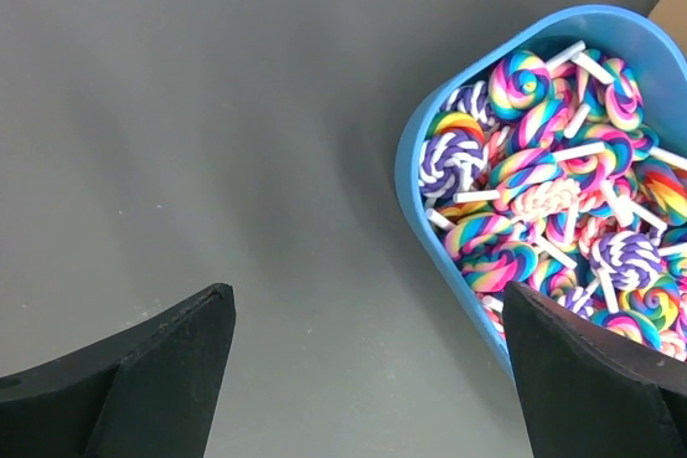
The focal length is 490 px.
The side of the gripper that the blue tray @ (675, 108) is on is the right.
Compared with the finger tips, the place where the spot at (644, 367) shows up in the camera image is lower.
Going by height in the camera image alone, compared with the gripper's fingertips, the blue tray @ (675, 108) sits higher.
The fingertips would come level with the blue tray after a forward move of 0.059 m.
